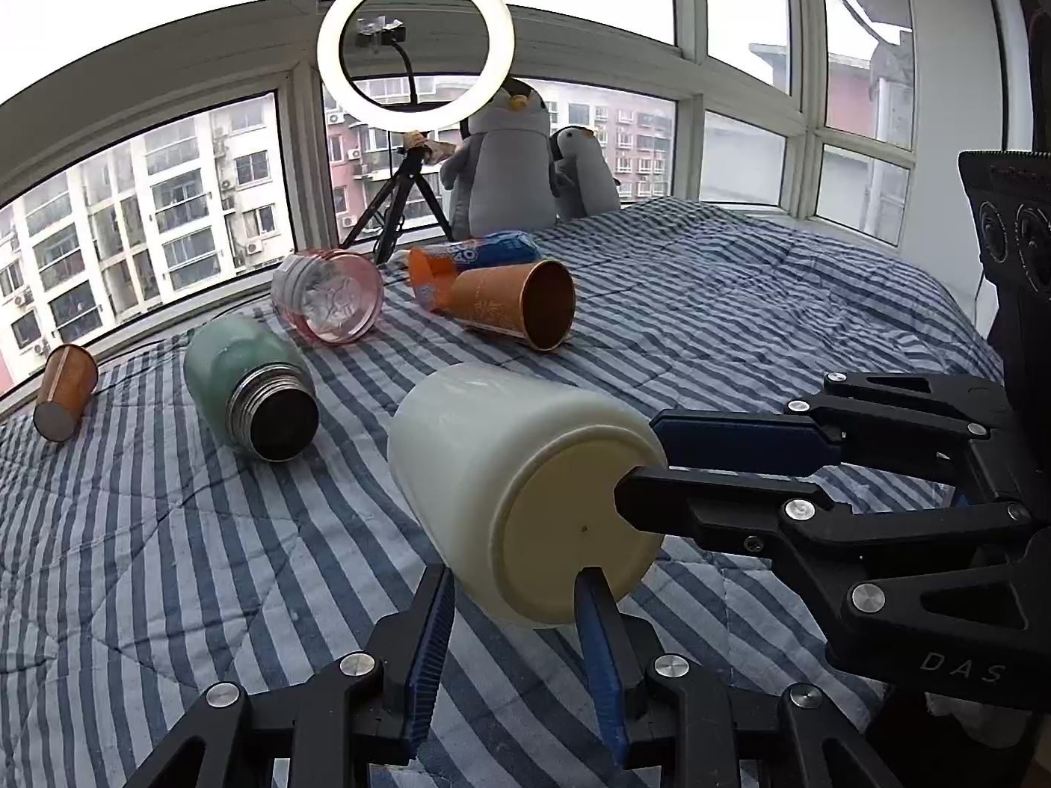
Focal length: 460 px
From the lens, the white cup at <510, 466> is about 4.2 inches away.
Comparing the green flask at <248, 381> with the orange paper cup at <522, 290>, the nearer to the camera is the green flask.
